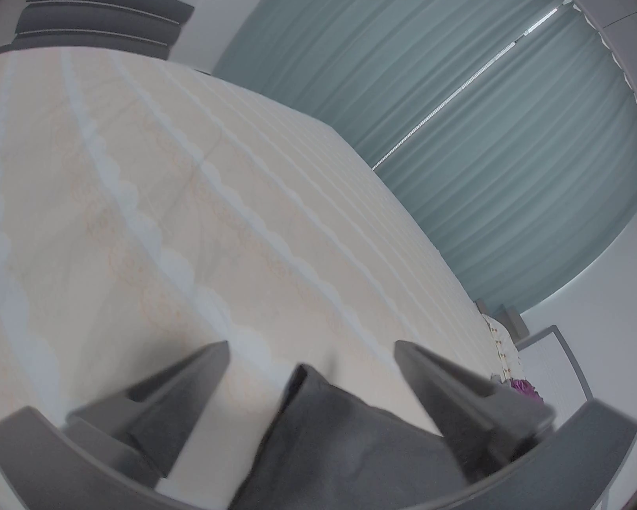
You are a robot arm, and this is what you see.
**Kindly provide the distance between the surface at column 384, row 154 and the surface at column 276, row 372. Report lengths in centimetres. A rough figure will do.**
~138 centimeters

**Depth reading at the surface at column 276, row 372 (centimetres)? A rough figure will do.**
Somewhere near 10 centimeters.

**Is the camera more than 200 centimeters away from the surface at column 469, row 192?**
No.

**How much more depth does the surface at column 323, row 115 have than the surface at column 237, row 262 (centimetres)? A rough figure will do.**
109 centimeters behind.

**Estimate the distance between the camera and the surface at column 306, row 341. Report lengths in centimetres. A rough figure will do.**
It's about 13 centimeters away.

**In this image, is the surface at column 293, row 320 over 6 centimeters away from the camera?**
Yes.

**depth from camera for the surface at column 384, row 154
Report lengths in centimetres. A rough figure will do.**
Roughly 120 centimeters from the viewpoint.

